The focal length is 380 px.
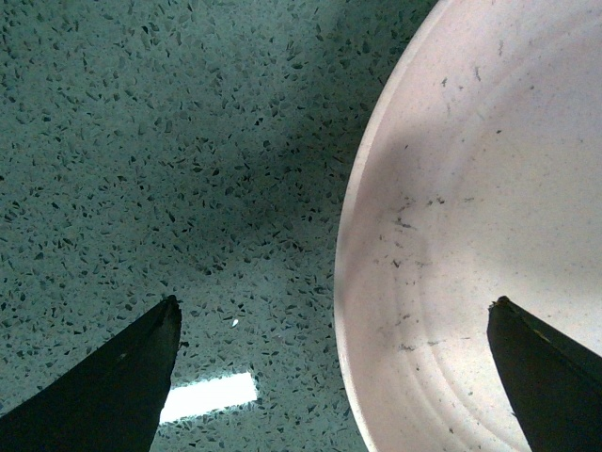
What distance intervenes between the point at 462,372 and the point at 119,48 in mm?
155

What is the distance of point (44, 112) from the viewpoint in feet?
0.390

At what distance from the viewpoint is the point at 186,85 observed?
0.118m

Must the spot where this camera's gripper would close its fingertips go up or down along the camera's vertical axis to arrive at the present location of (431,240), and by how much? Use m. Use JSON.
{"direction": "up", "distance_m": 0.018}

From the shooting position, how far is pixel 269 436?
0.134 metres

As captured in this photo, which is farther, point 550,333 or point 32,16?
point 32,16

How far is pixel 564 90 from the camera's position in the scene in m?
0.117

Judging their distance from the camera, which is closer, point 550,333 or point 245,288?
point 550,333

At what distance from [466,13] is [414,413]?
0.391 ft

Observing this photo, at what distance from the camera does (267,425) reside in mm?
133

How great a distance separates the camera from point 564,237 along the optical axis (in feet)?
0.402

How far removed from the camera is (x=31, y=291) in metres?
0.127

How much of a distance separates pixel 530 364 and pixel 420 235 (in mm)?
49

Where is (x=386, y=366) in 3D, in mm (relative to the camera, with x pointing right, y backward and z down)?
(27, -119, 43)

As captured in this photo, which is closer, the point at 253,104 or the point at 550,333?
the point at 550,333

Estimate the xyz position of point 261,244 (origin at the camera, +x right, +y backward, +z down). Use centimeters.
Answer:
(-1.3, -12.5, 0.4)

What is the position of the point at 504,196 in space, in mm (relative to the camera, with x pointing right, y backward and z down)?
(66, -121, -11)

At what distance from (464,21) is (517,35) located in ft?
0.086

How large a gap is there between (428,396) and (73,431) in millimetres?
108

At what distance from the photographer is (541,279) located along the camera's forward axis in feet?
0.408

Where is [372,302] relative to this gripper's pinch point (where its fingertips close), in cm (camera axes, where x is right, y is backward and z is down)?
(1.3, -1.5, 0.1)

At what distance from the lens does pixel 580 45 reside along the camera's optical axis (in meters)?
0.114

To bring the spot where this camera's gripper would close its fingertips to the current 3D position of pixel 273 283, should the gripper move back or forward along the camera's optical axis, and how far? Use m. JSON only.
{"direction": "forward", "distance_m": 0.025}

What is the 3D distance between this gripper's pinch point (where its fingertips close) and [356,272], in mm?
13
